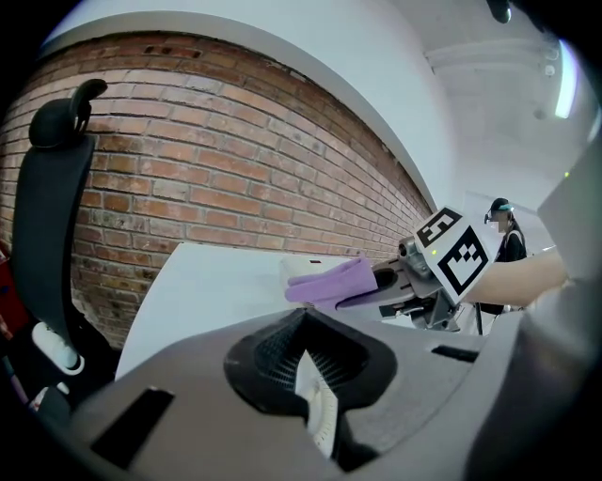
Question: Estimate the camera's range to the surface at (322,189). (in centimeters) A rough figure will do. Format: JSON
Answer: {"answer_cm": 58}

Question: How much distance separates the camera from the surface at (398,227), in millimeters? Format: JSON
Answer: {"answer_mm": 1071}

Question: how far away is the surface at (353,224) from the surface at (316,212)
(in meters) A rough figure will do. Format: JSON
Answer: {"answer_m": 0.26}

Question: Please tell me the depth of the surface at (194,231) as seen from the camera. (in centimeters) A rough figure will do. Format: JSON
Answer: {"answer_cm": 40}

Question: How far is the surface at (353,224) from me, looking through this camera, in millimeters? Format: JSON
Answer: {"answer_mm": 752}

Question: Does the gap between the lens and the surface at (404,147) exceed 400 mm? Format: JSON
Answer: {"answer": true}

